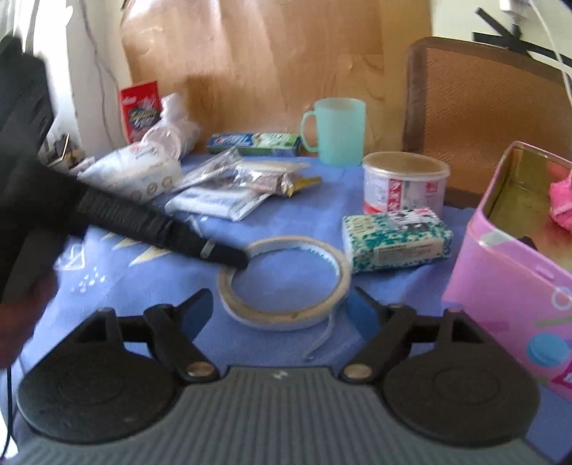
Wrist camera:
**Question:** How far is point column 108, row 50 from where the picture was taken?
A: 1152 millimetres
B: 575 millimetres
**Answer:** B: 575 millimetres

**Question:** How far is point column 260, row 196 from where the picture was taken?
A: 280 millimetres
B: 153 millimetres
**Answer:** A: 280 millimetres

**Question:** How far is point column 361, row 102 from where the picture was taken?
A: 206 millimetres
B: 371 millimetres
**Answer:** B: 371 millimetres

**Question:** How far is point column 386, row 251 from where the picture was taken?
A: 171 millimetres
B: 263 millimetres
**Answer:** A: 171 millimetres

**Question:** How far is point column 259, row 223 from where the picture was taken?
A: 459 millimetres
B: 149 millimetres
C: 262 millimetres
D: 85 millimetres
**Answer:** C: 262 millimetres

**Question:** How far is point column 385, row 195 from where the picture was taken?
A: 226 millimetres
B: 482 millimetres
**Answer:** A: 226 millimetres

